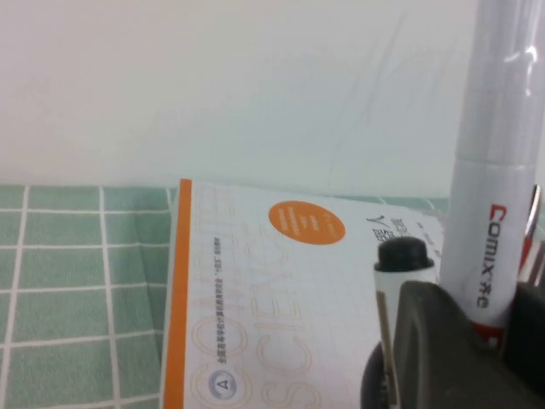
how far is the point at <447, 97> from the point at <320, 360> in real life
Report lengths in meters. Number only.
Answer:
0.278
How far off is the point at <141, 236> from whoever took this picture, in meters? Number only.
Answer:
0.368
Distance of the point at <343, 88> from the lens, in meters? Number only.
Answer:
0.412
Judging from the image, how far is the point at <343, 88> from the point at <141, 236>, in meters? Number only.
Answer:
0.190
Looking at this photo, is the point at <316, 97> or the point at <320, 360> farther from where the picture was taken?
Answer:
point at <316, 97>
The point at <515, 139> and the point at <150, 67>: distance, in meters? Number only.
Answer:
0.309
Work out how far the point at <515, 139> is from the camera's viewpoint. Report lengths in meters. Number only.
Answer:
0.095
